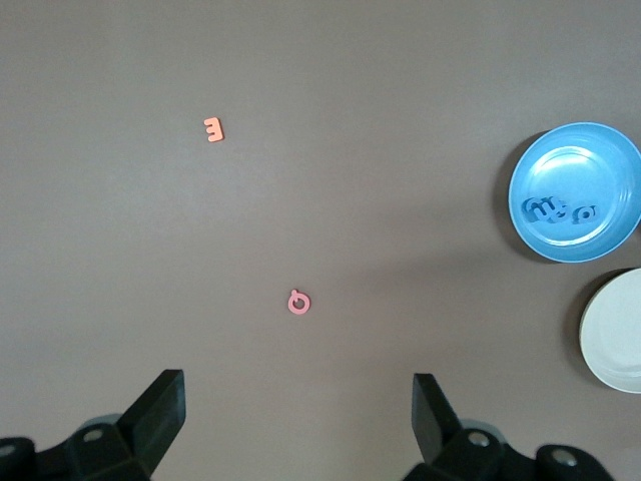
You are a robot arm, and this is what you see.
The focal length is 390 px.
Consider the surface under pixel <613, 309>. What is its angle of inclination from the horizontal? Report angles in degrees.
5 deg

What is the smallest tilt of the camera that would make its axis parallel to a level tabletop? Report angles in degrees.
82 deg

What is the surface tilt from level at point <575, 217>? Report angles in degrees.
2 deg

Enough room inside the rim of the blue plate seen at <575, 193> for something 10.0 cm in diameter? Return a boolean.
True

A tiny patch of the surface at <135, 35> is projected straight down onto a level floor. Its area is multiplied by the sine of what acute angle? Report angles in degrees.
90 deg

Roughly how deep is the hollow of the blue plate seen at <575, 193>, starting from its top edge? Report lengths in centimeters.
1.9 cm

